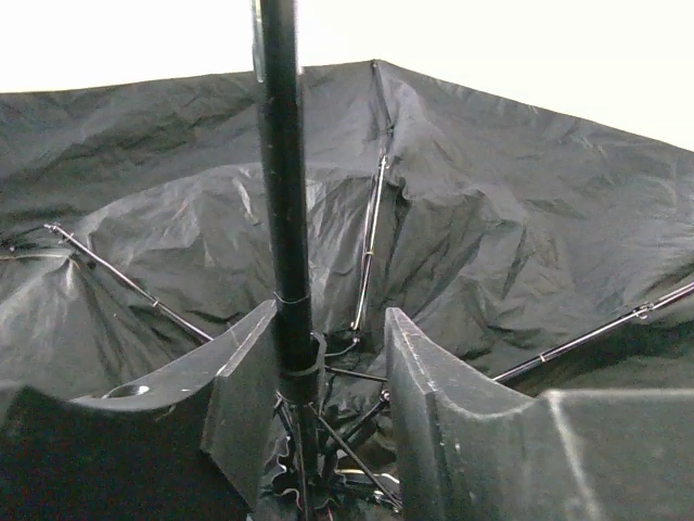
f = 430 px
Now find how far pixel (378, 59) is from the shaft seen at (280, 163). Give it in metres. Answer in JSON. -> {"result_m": 0.460}
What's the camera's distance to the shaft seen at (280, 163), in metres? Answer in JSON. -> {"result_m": 0.090}
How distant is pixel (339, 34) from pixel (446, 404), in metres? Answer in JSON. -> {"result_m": 0.513}
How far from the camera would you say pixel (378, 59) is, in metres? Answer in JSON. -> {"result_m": 0.493}
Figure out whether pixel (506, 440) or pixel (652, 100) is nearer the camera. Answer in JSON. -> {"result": "pixel (506, 440)"}
